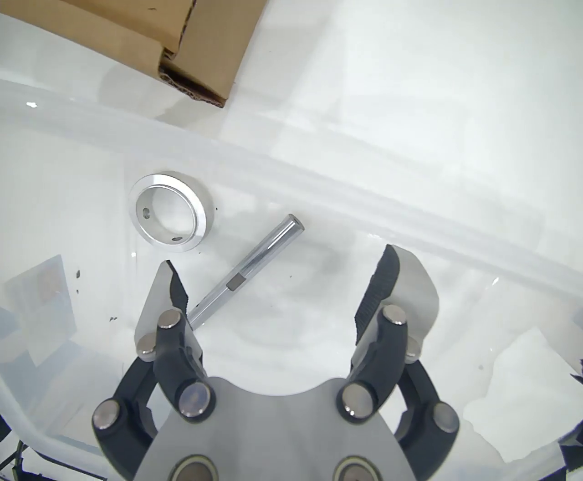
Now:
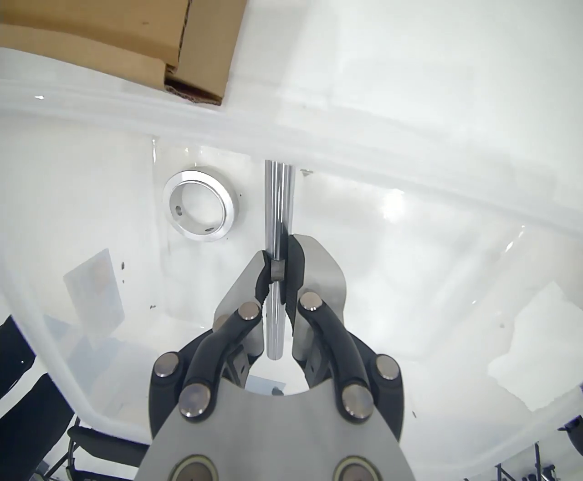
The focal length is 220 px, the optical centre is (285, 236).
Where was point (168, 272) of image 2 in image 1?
[130, 283]
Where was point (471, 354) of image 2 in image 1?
[446, 394]
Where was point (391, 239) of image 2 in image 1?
hidden
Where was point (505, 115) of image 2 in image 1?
[497, 155]
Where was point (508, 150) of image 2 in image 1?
[498, 191]
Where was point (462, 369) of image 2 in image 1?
hidden
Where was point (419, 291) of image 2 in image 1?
hidden
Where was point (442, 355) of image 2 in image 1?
hidden
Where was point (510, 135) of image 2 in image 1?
[501, 176]
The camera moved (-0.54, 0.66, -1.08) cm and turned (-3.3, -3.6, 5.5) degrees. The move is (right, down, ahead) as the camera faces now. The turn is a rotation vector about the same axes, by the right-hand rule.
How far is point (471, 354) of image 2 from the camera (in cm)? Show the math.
Match in image 1: (446, 394)
Lens distortion: too large to triangulate
Depth ≈ 21.3 cm
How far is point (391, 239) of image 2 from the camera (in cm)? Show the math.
Match in image 1: hidden, so can't triangulate
Depth ≈ 17.1 cm
